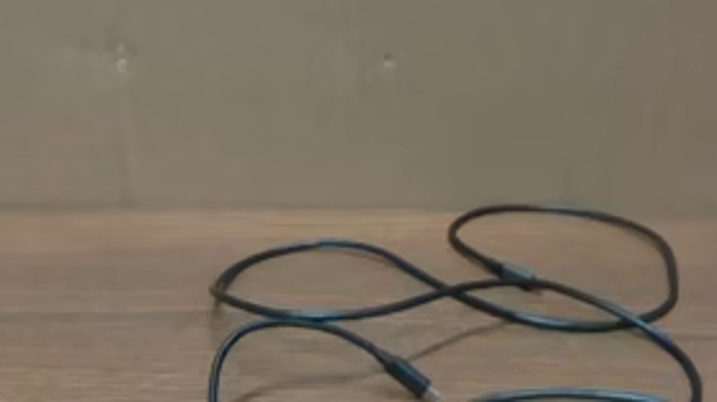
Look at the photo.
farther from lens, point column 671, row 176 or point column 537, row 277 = point column 671, row 176
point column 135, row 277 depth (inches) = 21.0
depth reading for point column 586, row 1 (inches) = 22.9
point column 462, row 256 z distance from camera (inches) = 22.3
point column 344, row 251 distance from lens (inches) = 22.6
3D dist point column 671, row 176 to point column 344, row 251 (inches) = 9.7
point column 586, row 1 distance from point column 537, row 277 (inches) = 7.5
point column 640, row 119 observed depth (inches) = 24.0
